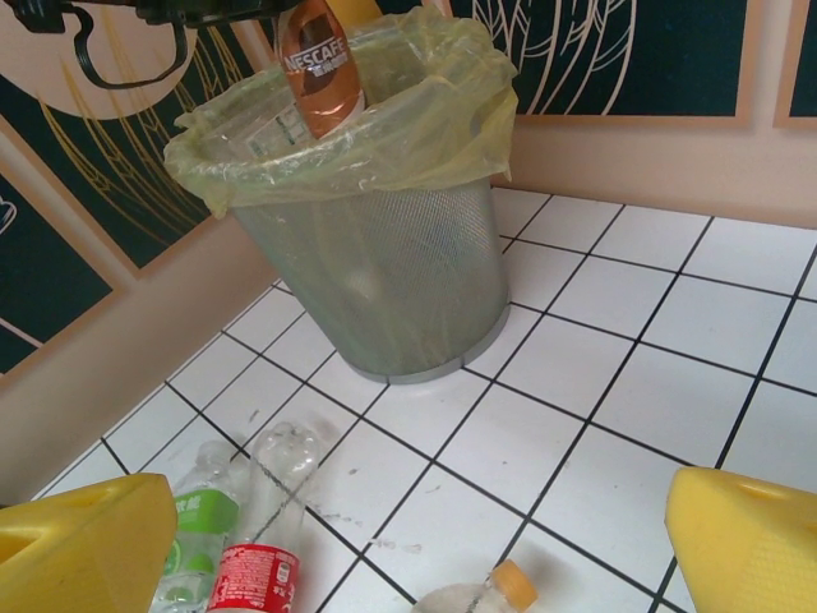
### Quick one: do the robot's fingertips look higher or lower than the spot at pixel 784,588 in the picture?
higher

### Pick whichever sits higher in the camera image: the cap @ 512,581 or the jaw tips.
the jaw tips

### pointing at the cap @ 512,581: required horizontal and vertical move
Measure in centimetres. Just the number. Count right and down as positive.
(6.5, 22.9)

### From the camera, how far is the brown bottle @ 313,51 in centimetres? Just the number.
34.7

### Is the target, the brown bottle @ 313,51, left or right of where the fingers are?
left

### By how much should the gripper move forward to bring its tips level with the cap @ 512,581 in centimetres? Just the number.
14.5

